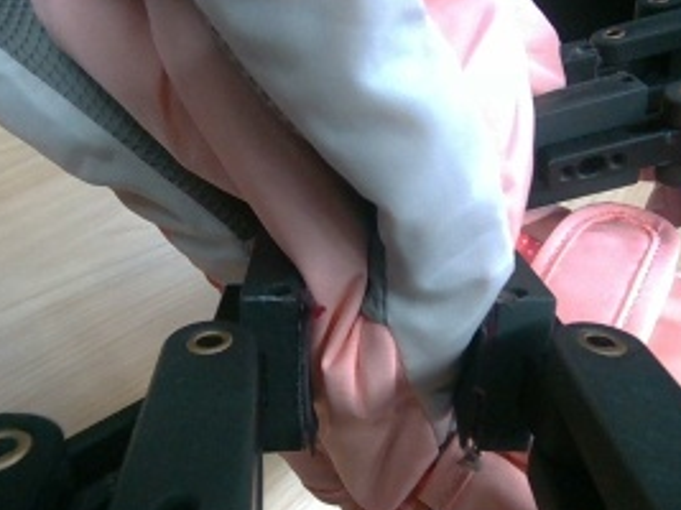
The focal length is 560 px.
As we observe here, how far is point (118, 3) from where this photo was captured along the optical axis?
0.073 meters

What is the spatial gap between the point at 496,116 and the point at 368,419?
0.050m

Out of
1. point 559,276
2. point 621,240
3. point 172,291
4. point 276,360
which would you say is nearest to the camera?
point 276,360

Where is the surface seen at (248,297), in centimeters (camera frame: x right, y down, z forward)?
(-1.3, 0.6, 7.9)

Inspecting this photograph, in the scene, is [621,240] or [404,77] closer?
[404,77]

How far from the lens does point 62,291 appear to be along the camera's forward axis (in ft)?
0.781

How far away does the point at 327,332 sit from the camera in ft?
0.275

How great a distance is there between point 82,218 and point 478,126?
0.232 m

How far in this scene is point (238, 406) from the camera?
0.202 feet

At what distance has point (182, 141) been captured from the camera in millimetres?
83

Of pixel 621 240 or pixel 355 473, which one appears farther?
pixel 621 240

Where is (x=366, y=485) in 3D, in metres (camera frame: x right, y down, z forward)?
(0.004, 0.041, 0.100)

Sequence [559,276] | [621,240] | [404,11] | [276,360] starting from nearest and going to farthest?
[404,11]
[276,360]
[559,276]
[621,240]

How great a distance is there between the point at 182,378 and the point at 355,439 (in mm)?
38

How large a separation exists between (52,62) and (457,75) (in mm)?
57

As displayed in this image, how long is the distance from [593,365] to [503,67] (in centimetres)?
4.4

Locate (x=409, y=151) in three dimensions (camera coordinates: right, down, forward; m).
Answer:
(0.008, -0.012, 0.066)

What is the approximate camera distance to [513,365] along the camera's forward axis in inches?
3.20

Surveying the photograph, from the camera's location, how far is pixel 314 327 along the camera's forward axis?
84 millimetres

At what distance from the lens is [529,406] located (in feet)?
0.270

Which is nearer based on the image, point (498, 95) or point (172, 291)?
point (498, 95)

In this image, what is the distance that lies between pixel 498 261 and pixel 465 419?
26 mm

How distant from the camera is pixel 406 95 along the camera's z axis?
0.063 m
